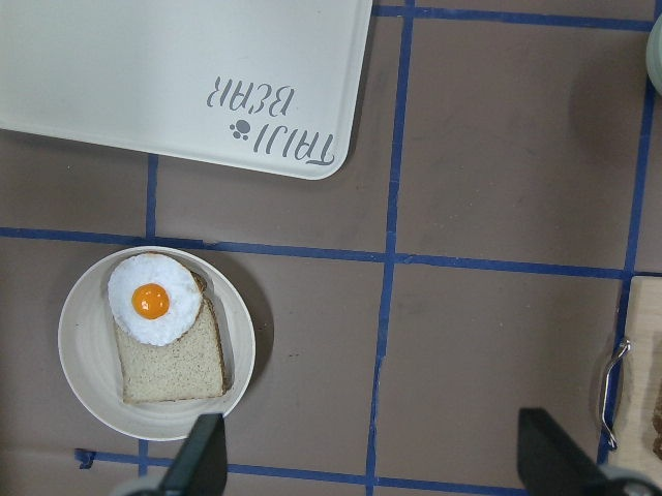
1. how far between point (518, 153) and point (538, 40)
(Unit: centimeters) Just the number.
10.8
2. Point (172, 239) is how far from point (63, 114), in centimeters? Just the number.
16.5
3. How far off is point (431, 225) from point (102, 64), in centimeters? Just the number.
36.5
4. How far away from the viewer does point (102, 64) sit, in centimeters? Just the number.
47.7
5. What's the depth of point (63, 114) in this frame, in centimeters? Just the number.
48.5
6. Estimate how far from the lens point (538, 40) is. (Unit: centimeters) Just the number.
46.0
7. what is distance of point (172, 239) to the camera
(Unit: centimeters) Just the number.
49.7
